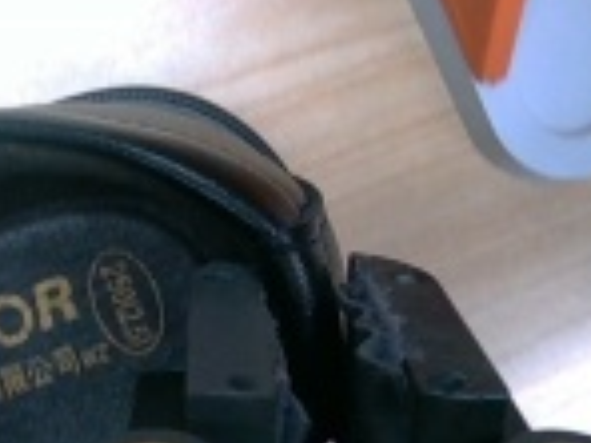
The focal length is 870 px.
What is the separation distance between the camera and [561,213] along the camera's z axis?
0.702ft

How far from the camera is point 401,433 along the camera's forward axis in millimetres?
86

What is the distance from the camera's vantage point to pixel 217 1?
19.2 cm

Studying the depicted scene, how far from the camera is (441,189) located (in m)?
0.206

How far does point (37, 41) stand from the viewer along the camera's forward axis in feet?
0.602

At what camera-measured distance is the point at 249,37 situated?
0.637ft

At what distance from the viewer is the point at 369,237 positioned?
0.203 metres

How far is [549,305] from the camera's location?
21.4 centimetres

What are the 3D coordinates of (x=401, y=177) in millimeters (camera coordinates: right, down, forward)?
(24, -10, 204)

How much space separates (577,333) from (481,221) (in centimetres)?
3.8

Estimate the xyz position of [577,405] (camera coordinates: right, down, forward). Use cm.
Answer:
(6.9, 4.6, 21.8)

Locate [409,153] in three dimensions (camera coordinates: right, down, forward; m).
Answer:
(0.025, -0.015, 0.204)

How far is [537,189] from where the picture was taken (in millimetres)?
212
